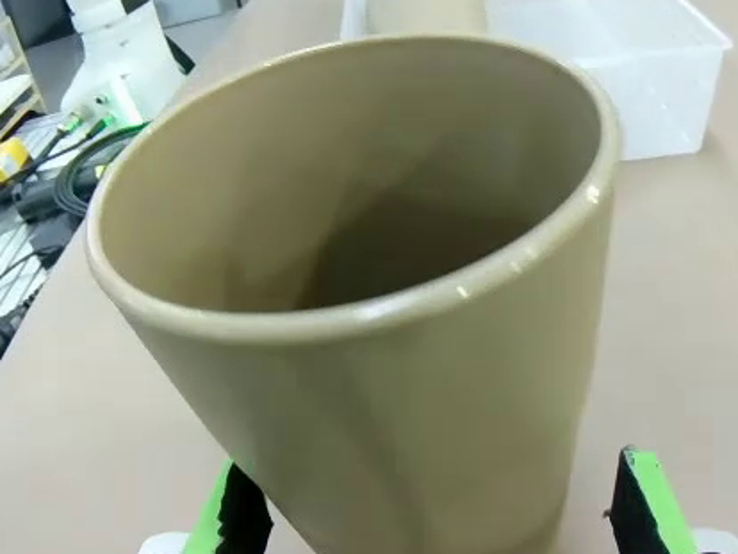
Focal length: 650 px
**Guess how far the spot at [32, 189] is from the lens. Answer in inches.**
28.9

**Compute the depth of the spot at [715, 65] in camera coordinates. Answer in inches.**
11.6

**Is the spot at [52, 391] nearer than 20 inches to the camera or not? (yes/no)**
yes

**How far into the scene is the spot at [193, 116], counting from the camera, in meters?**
0.113

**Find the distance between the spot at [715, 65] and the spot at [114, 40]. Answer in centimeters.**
72.3

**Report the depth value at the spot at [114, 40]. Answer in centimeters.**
76.4

